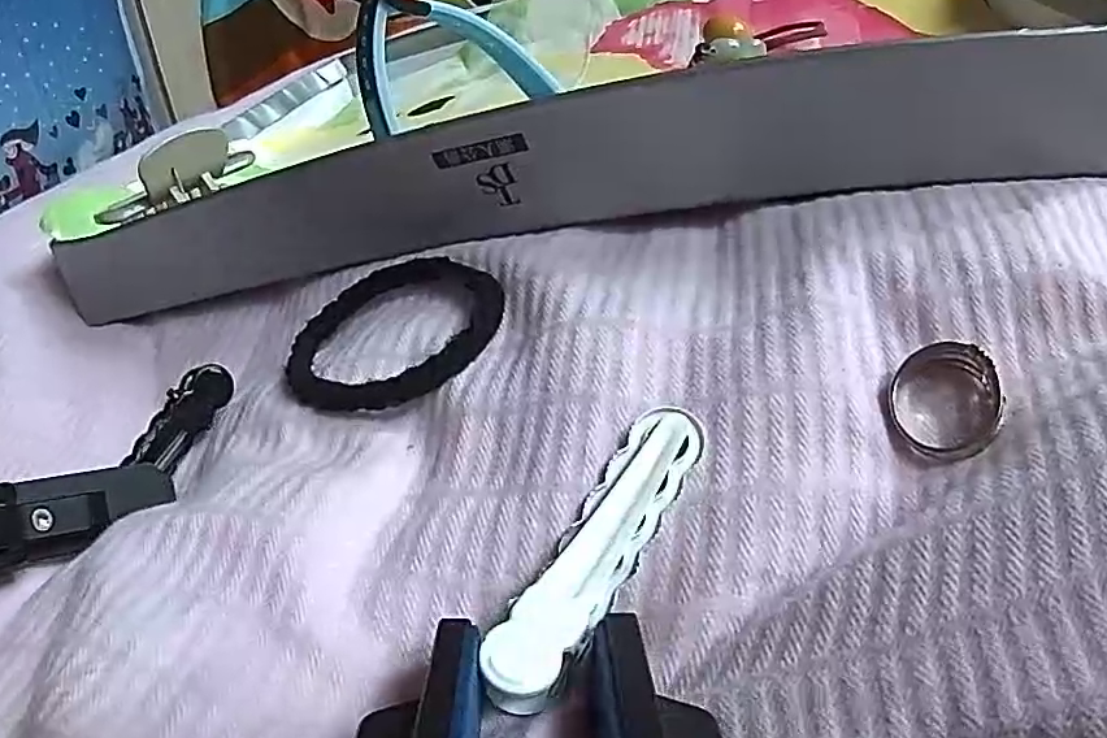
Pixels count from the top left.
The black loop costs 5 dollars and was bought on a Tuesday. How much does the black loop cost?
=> 5 dollars
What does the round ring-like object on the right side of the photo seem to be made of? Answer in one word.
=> Metal
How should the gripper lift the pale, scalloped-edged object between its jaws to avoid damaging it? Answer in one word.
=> Gently
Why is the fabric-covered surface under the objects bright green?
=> The fabric is not bright green; it is pale pink.
Farther one, the black hair clip located at (187, 411) or the white hair clip located at (606, 556)?
=> the black hair clip
In this picture, how far from the camera is the grey tray located at (778, 151)? Roughly is fine.
=> 16 centimeters
